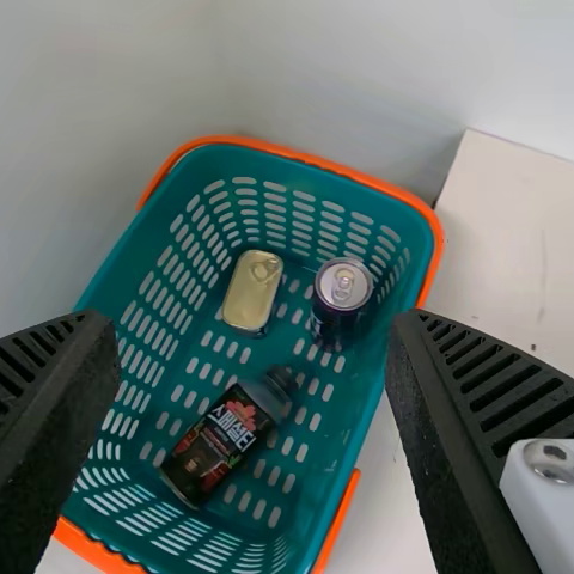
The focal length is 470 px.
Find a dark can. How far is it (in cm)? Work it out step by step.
Location: (342, 287)
Opposite edges: (312, 299), (367, 305)
Size in pixels = sqrt((367 - 312)**2 + (305 - 299)**2) = 55 px
Real size ~ 5.2 cm
Distance from the camera = focal length * real size / size in pixels = 470 * 5.2 / 55 = 44.4 cm
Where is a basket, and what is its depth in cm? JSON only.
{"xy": [229, 196], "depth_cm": 53.1}
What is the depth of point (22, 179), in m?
0.401
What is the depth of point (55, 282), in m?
0.478
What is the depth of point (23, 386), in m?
0.087
